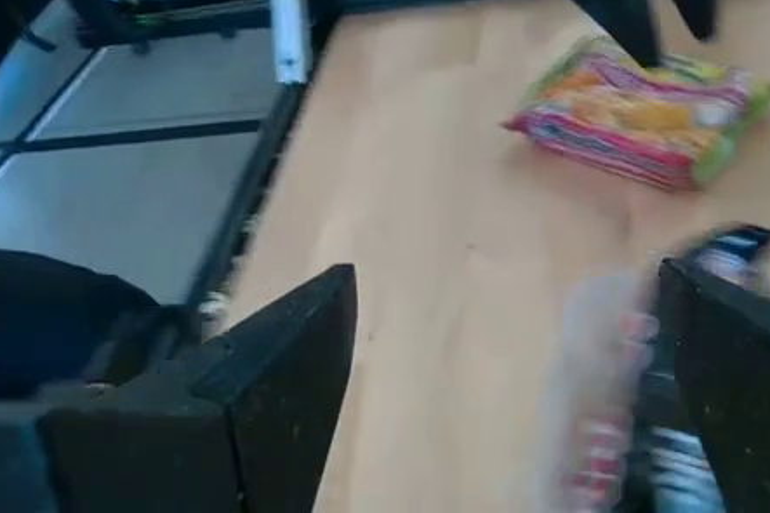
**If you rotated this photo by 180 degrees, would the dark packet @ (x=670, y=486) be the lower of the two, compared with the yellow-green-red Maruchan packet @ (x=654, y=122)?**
no

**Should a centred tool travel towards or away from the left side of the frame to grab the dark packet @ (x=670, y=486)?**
away from

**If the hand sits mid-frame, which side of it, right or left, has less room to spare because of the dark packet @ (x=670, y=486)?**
right

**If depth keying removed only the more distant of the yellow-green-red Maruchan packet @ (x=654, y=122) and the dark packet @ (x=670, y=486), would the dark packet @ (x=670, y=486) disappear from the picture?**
no

